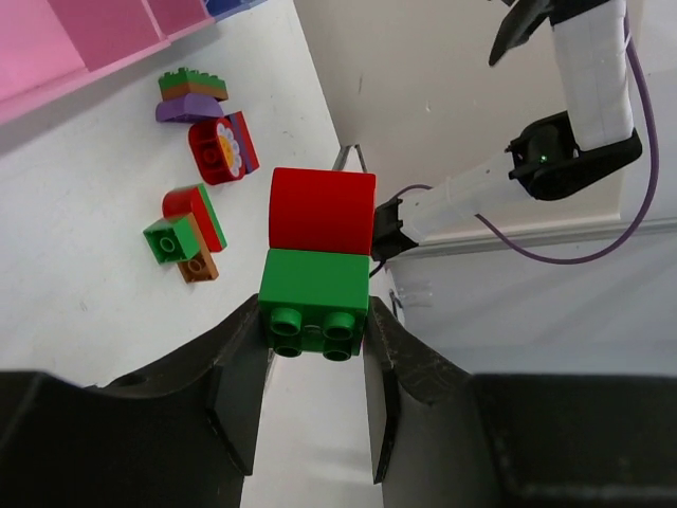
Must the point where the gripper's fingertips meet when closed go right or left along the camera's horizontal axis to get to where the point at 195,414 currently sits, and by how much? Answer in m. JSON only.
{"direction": "left", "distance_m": 0.017}

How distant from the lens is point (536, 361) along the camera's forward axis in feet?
4.654

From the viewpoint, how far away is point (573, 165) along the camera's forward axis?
1.592 feet

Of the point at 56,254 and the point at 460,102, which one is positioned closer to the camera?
the point at 56,254

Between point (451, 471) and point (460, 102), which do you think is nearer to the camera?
point (451, 471)

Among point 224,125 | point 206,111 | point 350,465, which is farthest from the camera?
point 350,465

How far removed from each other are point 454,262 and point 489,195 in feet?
2.089

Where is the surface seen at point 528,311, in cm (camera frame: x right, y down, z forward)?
(60.5, 16.4, 126.3)

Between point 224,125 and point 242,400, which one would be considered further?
point 224,125

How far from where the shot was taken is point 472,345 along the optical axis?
1.427 m

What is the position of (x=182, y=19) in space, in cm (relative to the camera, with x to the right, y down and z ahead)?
(-12.2, -19.6, 33.8)

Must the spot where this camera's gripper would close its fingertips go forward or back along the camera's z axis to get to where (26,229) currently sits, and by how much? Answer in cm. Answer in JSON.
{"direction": "forward", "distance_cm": 10.3}

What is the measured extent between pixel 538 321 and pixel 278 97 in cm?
107.6

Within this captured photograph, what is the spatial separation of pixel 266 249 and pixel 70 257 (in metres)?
0.268

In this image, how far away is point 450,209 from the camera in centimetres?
60.8

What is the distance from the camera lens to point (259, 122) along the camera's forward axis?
0.550 m

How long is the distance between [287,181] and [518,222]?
1.017m

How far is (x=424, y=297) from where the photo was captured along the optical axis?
1296mm

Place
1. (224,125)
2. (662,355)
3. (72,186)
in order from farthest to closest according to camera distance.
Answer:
(662,355)
(224,125)
(72,186)

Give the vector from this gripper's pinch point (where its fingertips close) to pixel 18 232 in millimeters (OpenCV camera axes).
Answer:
(-183, -32, 98)

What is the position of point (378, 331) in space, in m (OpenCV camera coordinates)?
(0.012, 0.019, 0.106)

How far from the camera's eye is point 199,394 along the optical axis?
71mm

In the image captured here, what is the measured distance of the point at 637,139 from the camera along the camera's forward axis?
17.82 inches

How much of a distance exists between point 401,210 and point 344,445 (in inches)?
15.99

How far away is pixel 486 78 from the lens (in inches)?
31.97

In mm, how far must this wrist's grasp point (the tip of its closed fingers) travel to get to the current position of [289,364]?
419
